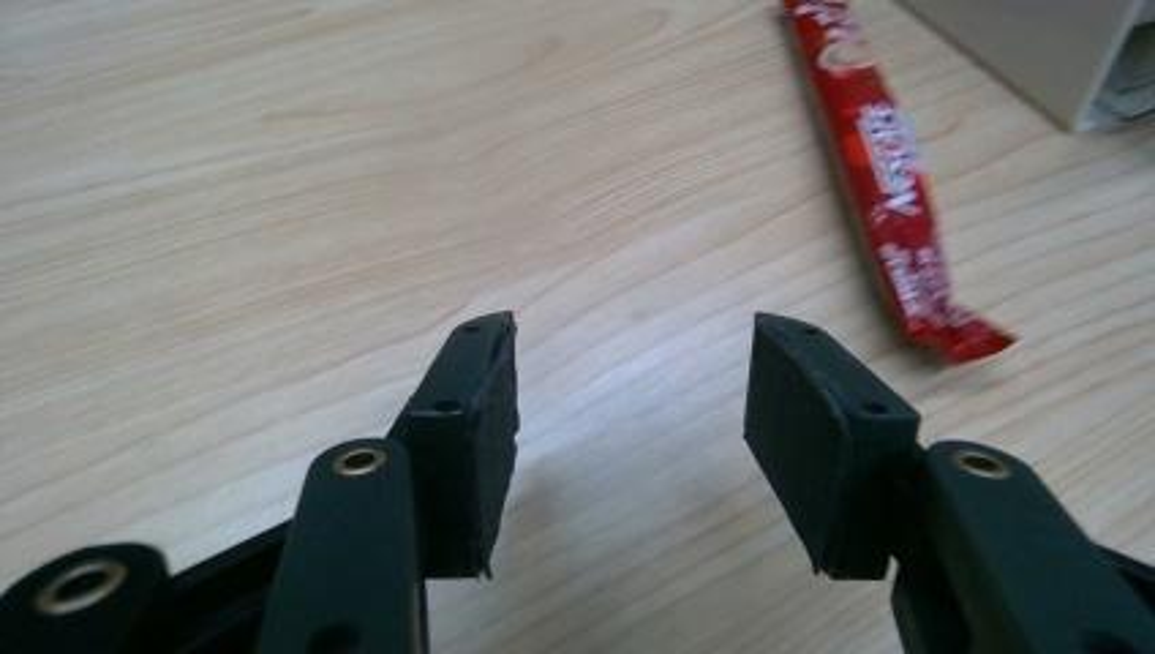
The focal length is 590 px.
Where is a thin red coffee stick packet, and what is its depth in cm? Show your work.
Position in the image: (867, 126)
Opposite edges: (851, 195), (920, 162)
Size in the image = √((920 - 851)² + (195 - 162)²) = 76 px
Actual size ≈ 1.9 cm
Distance = focal length · actual size / size in the image = 590 · 1.9 / 76 = 14.8 cm
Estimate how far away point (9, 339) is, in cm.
14.0
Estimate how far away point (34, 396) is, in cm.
13.2
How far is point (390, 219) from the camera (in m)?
0.160
